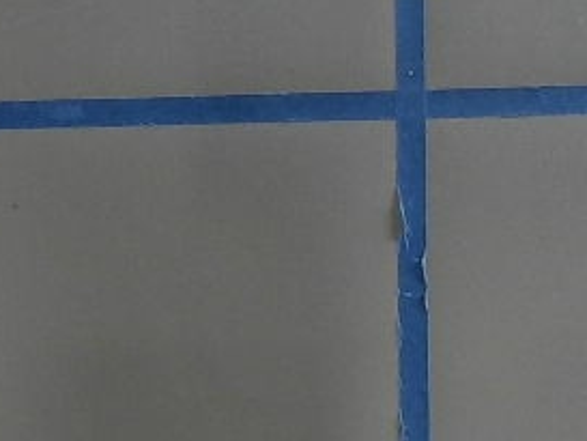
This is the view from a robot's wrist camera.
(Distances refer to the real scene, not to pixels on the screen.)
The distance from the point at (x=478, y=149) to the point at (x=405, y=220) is 3.5 cm.
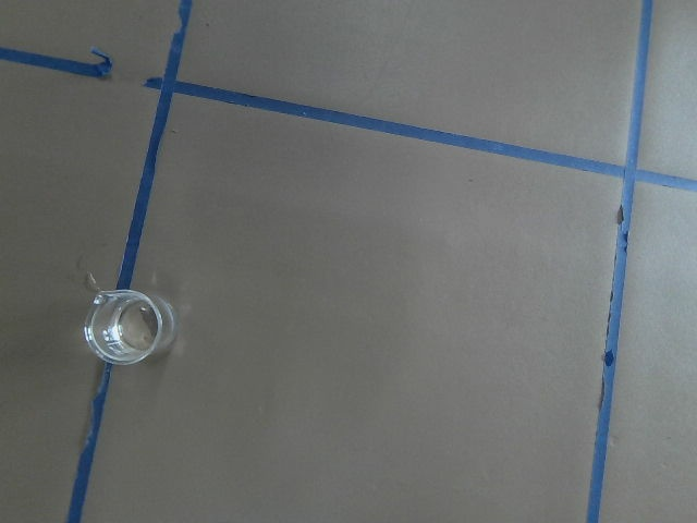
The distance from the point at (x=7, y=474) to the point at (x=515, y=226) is 44.4 cm.
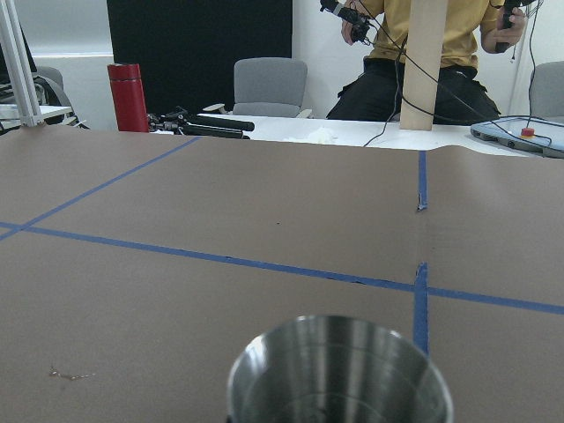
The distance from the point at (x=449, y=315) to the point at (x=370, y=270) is 7.5 cm.
